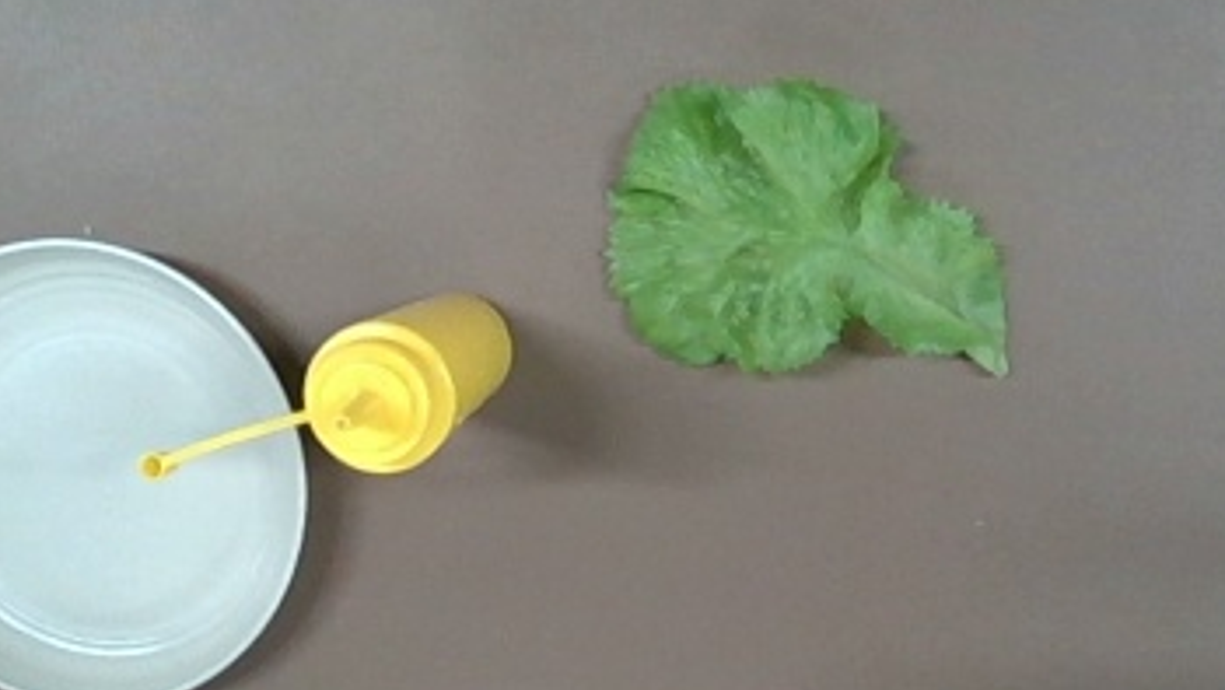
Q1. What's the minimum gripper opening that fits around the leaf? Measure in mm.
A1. 143 millimetres

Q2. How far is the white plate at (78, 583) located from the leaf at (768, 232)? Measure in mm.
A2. 329 millimetres

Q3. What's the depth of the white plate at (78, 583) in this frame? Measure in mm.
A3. 583 millimetres

